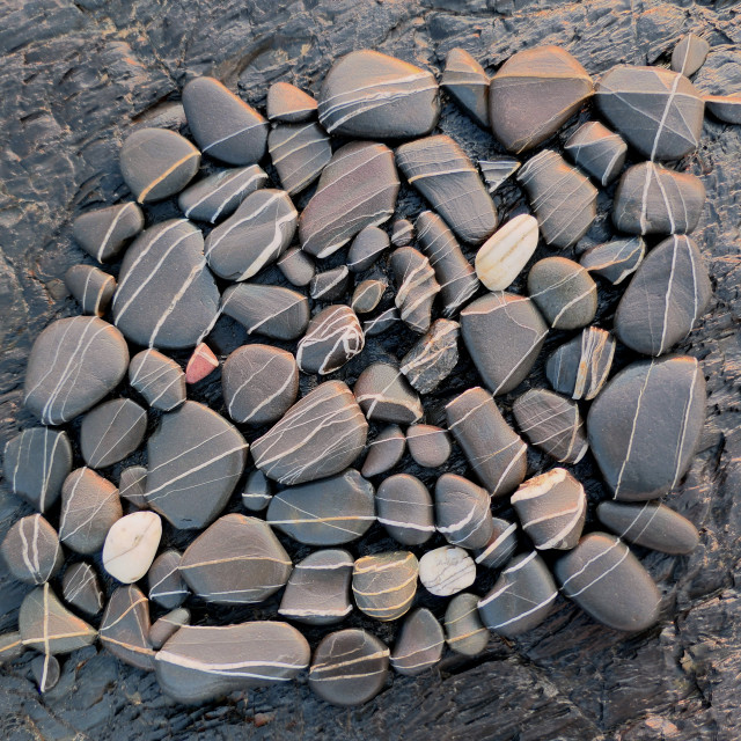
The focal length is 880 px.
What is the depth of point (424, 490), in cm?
64.1
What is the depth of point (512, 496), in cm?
64.6
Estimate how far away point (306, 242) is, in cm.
65.8
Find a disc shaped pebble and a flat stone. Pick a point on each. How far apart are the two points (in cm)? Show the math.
Disc shaped pebble: pixel (647, 426), depth: about 64.5 cm
Flat stone: pixel (229, 659), depth: about 63.8 cm
Offset in the image plane: about 34.8 cm
Depth offset = 64.5 - 63.8 = 0.7 cm
Total distance = sqrt(offset in the image plane^2 + depth offset^2) = sqrt(34.8^2 + 0.7^2) = 34.8 cm
